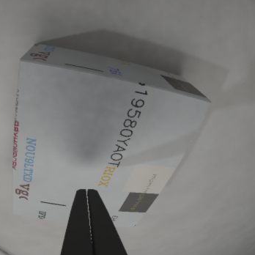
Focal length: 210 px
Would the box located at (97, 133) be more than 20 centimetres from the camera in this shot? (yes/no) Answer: No.
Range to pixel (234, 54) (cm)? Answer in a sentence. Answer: Seen from the camera, pixel (234, 54) lies at a depth of 18.2 centimetres.
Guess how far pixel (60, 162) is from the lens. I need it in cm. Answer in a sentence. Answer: Pixel (60, 162) has a depth from the camera of 14.0 centimetres.
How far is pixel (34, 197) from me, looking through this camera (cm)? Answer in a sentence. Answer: In camera coordinates, pixel (34, 197) has a depth of 15.6 centimetres.
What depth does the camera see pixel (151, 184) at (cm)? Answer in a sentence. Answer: The camera sees pixel (151, 184) at a depth of 17.2 centimetres.
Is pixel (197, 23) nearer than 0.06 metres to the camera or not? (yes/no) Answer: No.
